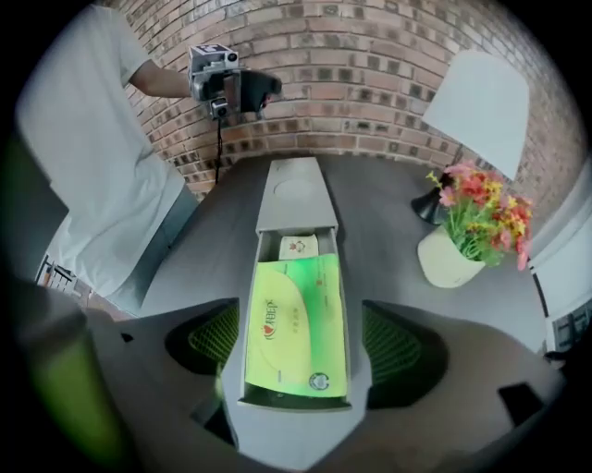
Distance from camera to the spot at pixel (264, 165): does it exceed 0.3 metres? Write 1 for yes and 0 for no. 1
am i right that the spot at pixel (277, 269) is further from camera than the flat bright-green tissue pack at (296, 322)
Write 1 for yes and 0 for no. 1
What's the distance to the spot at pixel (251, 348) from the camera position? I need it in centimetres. 11.7
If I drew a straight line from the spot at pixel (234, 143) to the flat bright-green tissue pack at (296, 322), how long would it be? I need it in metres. 0.691
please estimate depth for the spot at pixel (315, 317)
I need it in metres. 0.120
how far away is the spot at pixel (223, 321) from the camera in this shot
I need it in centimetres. 6.3
